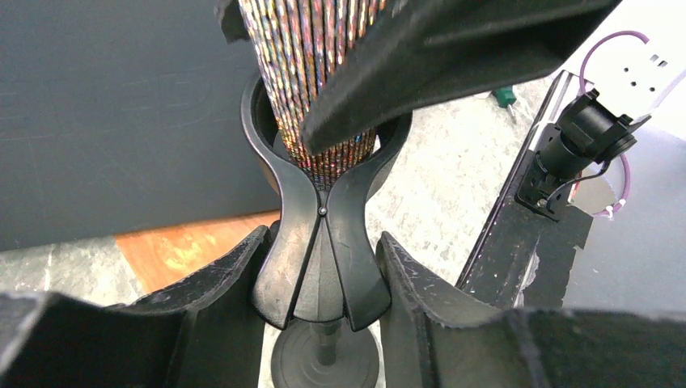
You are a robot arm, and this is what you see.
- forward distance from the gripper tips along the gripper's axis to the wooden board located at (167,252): 115 millimeters.
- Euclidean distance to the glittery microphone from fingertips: 93 millimeters.
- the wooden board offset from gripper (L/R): 191 millimeters left.
